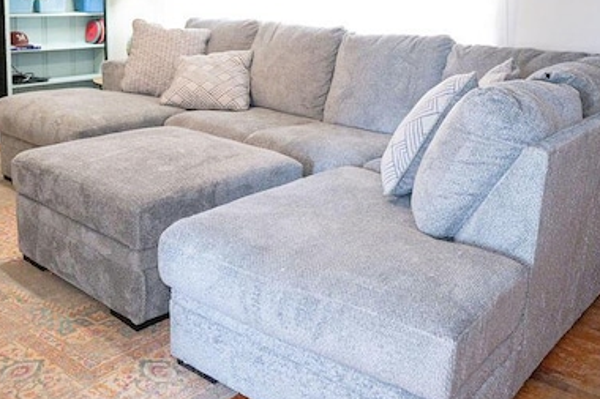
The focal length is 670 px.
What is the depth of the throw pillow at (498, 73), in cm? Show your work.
Edges: (478, 85), (516, 65)
Physical span ≈ 16.5 cm
Apparent span = √((516 − 478)² + (85 − 65)²) = 43 px
Depth = focal length × physical span / apparent span = 670 × 16.5 / 43 = 257.1 cm
